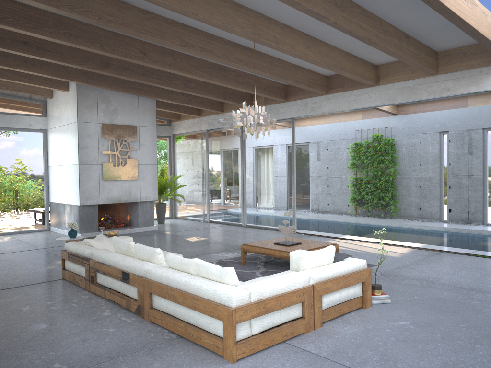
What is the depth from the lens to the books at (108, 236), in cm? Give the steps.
Edge pixels: (95, 237), (117, 236)
Actual span across the line of sight ≈ 36.1 cm
Span in the image = √((117 − 95)² + (237 − 236)²) = 22 px
Focal length ≈ 430 px
Distance from the camera = focal length × actual span ÷ span in the image = 430 × 36.1 ÷ 22 = 705.6 cm
